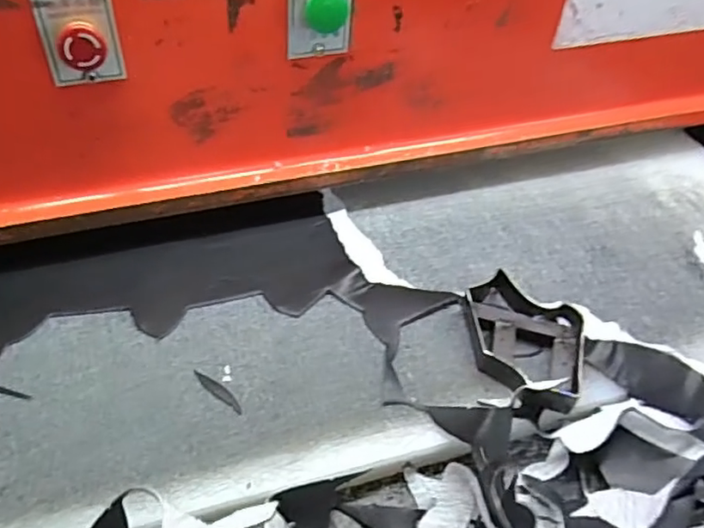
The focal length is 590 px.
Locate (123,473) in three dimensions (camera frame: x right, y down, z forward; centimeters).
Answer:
(-18.5, 16.9, 46.9)

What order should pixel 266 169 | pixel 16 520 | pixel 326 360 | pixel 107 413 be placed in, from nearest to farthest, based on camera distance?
pixel 16 520, pixel 107 413, pixel 326 360, pixel 266 169

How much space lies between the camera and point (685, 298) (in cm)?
65.9

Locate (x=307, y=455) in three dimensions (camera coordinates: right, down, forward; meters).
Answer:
(-0.038, 0.160, 0.495)

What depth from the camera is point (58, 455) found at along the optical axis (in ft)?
1.555

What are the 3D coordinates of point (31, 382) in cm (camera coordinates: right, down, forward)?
(-28.9, 10.7, 51.7)

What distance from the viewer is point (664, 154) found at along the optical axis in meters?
0.838

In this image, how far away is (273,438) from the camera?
0.502 metres

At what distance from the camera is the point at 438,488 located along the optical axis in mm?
494

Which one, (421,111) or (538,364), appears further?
(421,111)

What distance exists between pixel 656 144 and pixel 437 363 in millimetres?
506

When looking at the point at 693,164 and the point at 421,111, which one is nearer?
the point at 421,111

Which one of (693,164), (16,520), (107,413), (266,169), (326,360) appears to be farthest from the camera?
(693,164)

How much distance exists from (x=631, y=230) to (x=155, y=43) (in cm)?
56.8

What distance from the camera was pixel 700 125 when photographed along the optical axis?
0.859 metres

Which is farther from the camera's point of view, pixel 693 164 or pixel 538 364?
pixel 693 164

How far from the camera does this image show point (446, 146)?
705mm

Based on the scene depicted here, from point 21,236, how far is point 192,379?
0.747 ft

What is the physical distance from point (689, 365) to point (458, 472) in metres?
0.270

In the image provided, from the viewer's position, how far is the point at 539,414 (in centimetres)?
54.3

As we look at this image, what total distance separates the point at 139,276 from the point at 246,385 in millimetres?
175

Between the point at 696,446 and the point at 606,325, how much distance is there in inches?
5.11

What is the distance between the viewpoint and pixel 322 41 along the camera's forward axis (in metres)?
0.562
